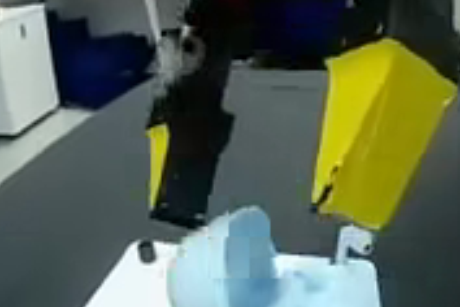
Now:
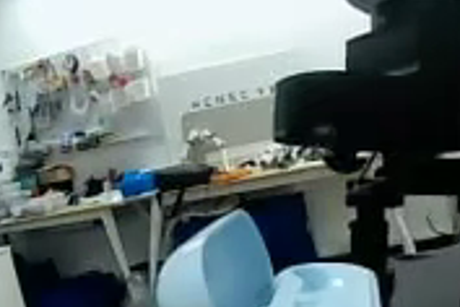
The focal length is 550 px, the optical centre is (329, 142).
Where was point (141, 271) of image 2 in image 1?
[172, 37]
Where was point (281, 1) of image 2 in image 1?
out of view
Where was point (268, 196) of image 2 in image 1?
out of view
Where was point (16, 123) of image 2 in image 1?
out of view
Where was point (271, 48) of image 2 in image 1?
out of view
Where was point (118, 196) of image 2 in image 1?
out of view
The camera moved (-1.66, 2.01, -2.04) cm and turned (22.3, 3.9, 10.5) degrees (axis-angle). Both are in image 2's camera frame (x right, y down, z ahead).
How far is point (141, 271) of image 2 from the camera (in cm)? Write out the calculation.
In image 1: (172, 37)
Lens distortion: too large to triangulate
Depth: about 294.1 cm
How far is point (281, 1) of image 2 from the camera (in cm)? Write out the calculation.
In image 1: out of view, so can't triangulate
Depth: about 314.4 cm
